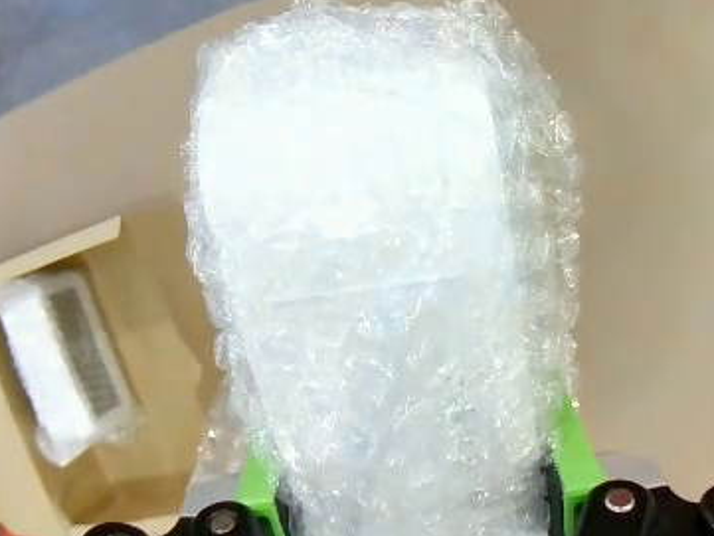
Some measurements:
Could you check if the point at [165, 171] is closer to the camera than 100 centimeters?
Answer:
yes
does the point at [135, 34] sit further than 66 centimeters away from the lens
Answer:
yes
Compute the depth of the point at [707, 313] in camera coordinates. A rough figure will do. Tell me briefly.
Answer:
About 49 centimeters.
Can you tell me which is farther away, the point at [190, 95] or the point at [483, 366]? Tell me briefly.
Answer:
The point at [190, 95], it's more distant.
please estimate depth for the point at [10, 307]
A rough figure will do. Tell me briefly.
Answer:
About 55 centimeters from the camera.
